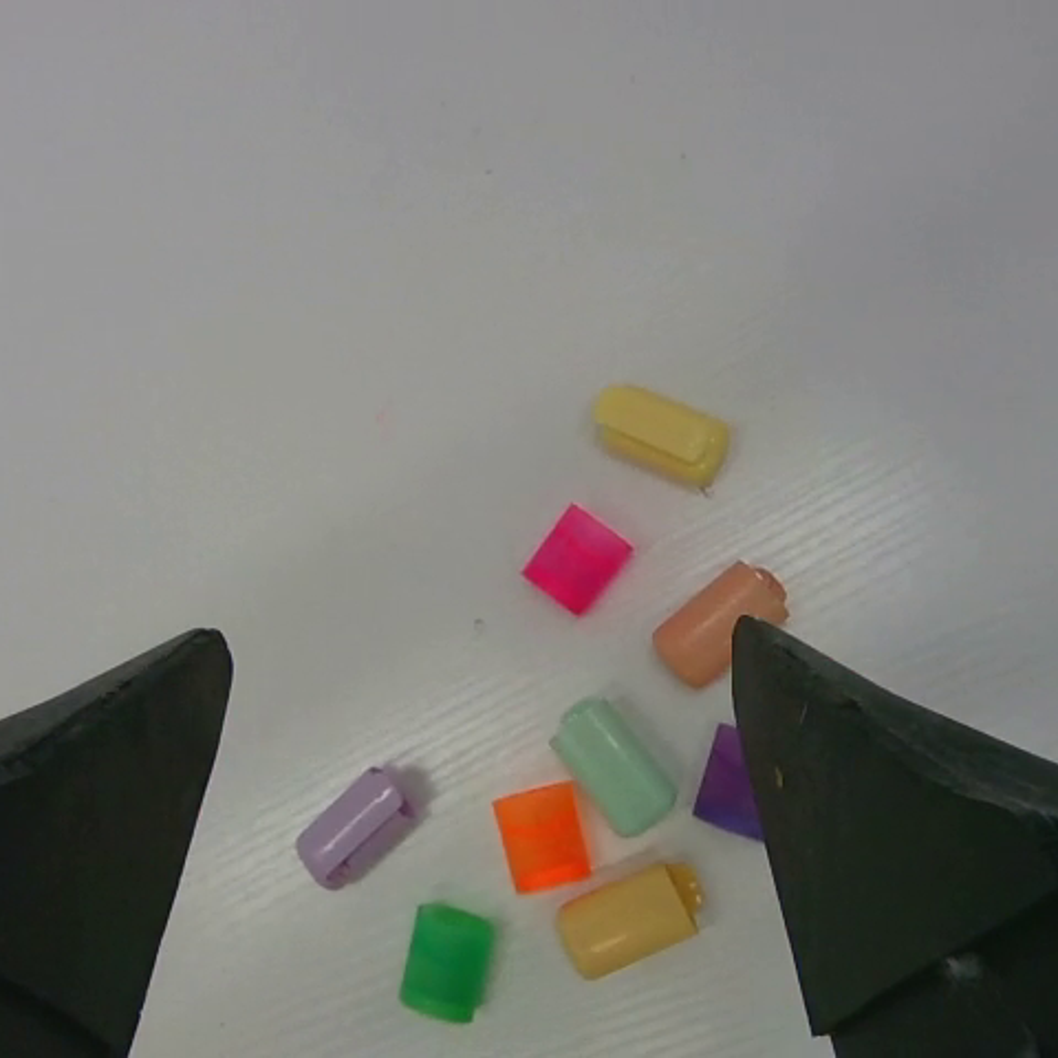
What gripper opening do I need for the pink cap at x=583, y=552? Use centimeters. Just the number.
2.6
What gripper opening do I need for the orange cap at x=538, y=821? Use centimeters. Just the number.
2.5
